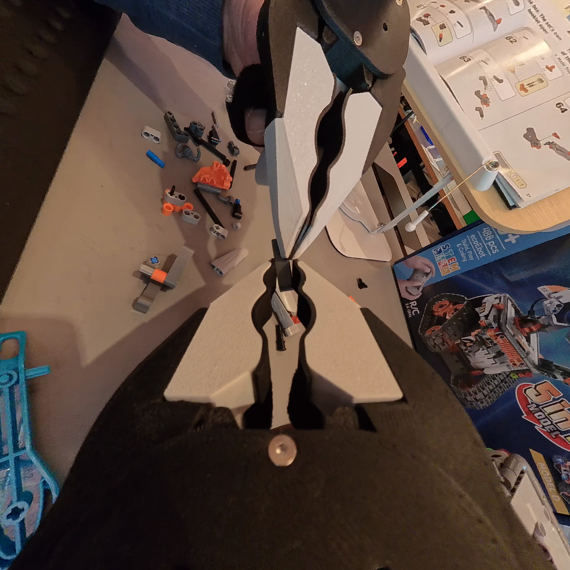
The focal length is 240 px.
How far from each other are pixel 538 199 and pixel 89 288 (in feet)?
1.30

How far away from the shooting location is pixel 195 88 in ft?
0.98

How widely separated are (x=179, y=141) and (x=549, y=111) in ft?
1.27

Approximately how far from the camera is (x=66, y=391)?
0.420ft

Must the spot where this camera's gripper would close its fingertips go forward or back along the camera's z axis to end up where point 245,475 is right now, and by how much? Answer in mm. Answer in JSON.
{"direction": "back", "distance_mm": 107}

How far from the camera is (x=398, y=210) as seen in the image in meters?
0.57

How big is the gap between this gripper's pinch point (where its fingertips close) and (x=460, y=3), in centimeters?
37.6

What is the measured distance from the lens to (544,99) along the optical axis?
0.25m

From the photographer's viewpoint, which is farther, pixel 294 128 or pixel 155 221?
pixel 155 221

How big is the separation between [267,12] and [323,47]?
0.102ft

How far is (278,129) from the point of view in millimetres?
111

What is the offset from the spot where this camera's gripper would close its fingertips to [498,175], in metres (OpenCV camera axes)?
(0.218, -0.098, 0.093)

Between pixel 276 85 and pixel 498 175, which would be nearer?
pixel 276 85

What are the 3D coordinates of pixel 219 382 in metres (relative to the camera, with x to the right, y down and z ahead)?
(-0.018, 0.027, 0.067)

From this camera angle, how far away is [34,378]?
0.12m

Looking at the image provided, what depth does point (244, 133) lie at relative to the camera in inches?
5.71

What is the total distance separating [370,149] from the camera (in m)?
0.14

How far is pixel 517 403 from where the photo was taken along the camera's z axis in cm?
25.4

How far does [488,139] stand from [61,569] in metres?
0.38

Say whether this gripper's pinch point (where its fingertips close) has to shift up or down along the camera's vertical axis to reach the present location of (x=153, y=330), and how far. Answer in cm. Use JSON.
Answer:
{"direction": "down", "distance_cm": 4.6}

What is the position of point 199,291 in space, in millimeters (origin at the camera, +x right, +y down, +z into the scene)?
(-70, 5, 195)

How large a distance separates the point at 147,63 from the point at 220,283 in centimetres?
26.8

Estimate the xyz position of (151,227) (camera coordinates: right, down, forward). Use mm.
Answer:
(-108, -46, 192)

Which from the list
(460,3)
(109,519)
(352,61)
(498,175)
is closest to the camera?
(109,519)

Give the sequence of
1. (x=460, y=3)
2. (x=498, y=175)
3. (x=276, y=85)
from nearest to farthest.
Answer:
(x=276, y=85) → (x=498, y=175) → (x=460, y=3)

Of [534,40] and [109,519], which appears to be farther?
[534,40]

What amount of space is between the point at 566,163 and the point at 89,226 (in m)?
0.43
